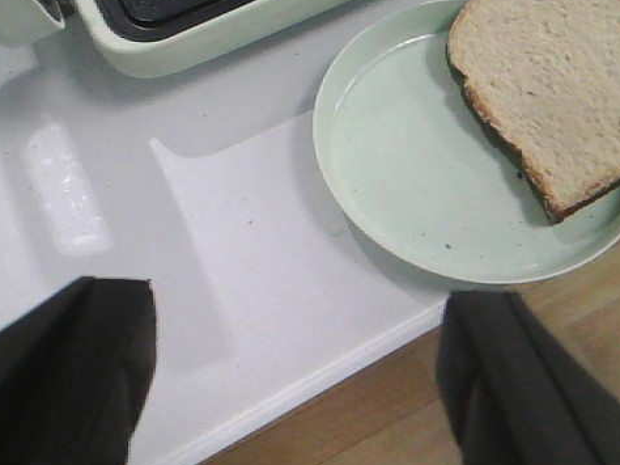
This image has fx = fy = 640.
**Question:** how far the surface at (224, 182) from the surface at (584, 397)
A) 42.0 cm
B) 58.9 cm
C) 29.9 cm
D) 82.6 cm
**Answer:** C

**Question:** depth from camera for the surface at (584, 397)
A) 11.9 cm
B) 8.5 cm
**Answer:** B

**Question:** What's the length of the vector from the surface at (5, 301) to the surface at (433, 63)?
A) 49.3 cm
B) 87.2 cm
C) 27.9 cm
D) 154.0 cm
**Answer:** C

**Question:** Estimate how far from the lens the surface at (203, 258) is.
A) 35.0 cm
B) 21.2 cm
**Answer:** A

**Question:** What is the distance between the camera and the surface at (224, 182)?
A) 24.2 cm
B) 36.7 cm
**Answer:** B

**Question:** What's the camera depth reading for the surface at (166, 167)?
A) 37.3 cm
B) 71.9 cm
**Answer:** A

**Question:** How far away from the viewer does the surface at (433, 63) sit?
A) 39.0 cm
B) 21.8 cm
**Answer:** A

